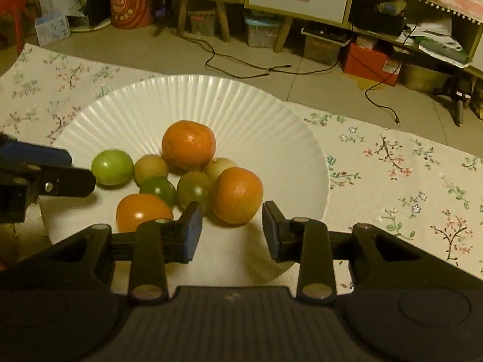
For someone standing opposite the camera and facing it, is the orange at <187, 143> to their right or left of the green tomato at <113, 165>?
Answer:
left
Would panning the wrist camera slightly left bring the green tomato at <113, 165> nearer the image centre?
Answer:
yes
